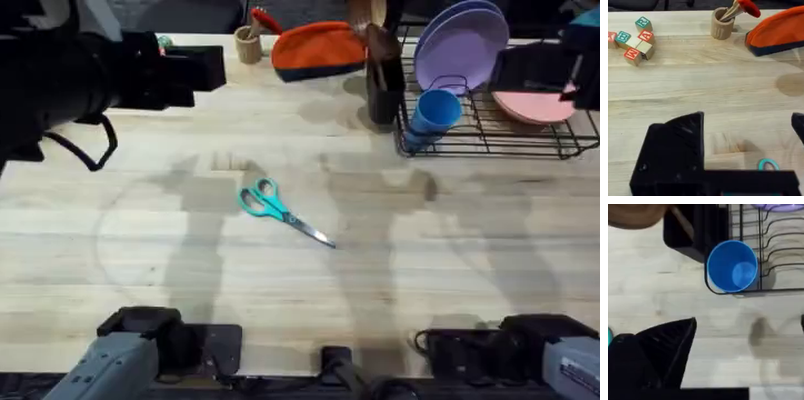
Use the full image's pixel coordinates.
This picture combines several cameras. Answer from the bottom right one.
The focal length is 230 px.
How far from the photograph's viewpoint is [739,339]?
0.45 m

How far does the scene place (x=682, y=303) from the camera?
1.618 feet

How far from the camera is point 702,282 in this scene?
485 millimetres

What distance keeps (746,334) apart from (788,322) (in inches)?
3.24

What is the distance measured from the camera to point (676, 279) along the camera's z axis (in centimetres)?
50.4

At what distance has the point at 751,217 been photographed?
0.47 m

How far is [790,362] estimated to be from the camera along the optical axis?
0.41 metres

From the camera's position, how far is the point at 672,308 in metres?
0.50

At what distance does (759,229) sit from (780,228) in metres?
0.04

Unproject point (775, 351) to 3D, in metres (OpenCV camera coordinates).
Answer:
(0.129, 0.092, 0.422)

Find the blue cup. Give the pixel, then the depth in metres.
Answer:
[732,265], 0.426 metres

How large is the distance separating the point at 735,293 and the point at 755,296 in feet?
0.13

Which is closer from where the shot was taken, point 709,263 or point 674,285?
point 709,263

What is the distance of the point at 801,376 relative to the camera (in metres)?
0.40

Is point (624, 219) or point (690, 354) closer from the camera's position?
point (624, 219)

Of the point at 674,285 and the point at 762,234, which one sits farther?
the point at 674,285

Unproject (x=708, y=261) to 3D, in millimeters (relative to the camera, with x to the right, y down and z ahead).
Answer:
(5, -61, 358)

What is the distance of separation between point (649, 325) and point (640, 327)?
2.2 cm
